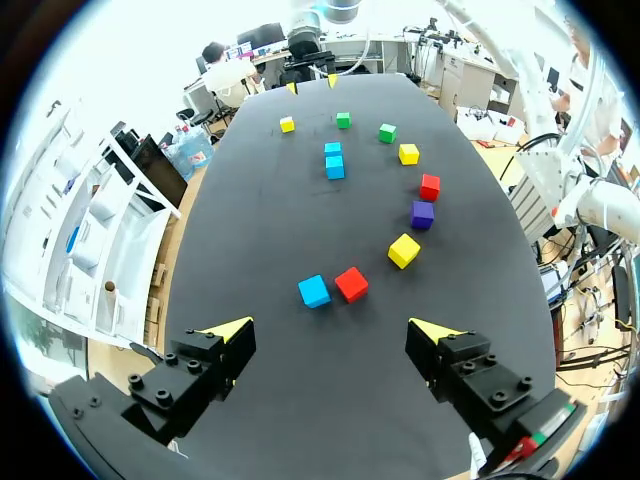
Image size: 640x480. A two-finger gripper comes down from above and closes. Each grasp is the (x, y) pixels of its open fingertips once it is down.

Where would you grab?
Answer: [[302, 319], [329, 270]]

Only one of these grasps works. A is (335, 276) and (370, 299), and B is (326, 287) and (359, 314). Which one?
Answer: A

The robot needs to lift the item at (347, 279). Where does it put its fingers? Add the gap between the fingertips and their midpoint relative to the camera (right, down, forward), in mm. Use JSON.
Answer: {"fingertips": [[337, 272], [367, 304]], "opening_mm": 59, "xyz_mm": [29, 56, 270]}

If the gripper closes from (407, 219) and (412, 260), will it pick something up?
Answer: No

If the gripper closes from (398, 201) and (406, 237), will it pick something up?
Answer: No

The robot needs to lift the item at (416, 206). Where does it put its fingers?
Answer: [[403, 216], [436, 220]]

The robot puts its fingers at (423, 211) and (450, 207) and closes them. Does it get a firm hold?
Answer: No

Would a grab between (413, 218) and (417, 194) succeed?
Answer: No

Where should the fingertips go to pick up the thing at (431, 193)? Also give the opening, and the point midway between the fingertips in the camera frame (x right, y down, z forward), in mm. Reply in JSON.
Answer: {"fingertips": [[414, 187], [442, 194]], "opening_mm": 51, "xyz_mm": [170, -93, 327]}

